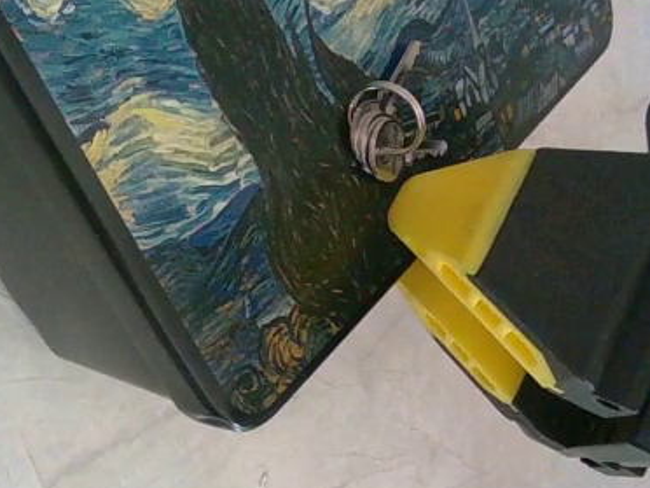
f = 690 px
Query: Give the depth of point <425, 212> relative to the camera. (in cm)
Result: 18.3 cm.
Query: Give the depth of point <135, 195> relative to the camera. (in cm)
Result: 13.5 cm.
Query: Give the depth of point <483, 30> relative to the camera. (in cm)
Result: 22.4 cm.
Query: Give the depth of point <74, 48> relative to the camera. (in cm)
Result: 12.5 cm.
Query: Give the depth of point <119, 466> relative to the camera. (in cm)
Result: 23.1 cm.
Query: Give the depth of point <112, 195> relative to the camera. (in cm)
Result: 13.1 cm.
